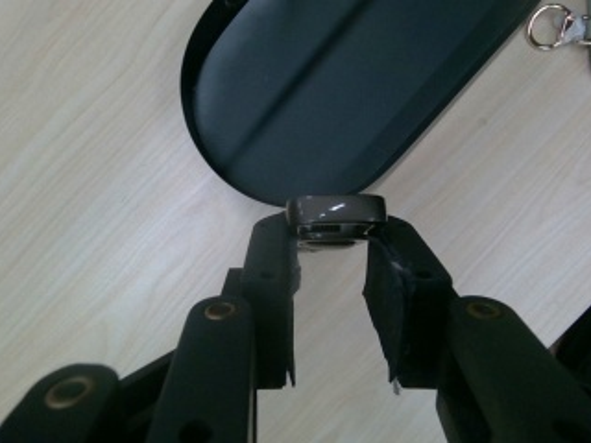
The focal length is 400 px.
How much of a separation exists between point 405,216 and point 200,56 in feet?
0.592

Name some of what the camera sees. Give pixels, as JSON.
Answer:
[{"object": "small dark key fob", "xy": [337, 216]}]

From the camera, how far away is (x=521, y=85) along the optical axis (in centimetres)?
28.2

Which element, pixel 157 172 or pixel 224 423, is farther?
pixel 157 172

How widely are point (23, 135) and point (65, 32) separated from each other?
7.9 centimetres

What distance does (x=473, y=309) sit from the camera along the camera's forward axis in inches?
2.80

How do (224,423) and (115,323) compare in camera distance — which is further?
(115,323)

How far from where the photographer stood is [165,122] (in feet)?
0.923

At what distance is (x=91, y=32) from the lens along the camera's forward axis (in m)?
0.277

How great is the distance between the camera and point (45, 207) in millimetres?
284

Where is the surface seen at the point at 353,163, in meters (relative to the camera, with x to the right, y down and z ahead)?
(0.041, -0.041, 0.283)

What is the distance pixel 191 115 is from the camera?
0.269 m

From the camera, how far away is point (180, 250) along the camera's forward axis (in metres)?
0.287

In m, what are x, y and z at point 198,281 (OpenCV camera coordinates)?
(-0.070, 0.043, 0.288)

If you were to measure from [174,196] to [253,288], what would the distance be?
22.5cm

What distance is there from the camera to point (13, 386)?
29.1 centimetres

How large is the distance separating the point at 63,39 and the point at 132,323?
209 millimetres
